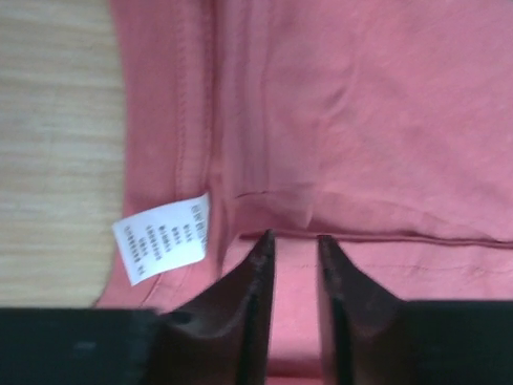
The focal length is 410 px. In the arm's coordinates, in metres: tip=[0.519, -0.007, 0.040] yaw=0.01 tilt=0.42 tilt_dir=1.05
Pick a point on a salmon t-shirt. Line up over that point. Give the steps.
Salmon t-shirt: at (340, 85)
Where the gripper would land: (289, 214)
Offset right in the image: about 0.019 m
Offset up in the image: about 0.051 m
Image right, in the arm's axes = (cos(yaw), sin(yaw)) = (cos(0.01), sin(0.01)) = (1.000, 0.010)
Image up, in the arm's axes = (-sin(yaw), cos(yaw)) = (-0.010, 1.000)
Move = offset right * image right + offset up * image up = 0.019 * (1.000, 0.010) + 0.051 * (-0.010, 1.000) = (0.018, 0.051) m
Target = tip + move = (0.519, -0.007) + (0.018, 0.051) = (0.537, 0.044) m
Distance to move = sqrt(0.018^2 + 0.051^2) = 0.054 m
Lined up already (within 0.02 m)? 0.054 >= 0.02, so no
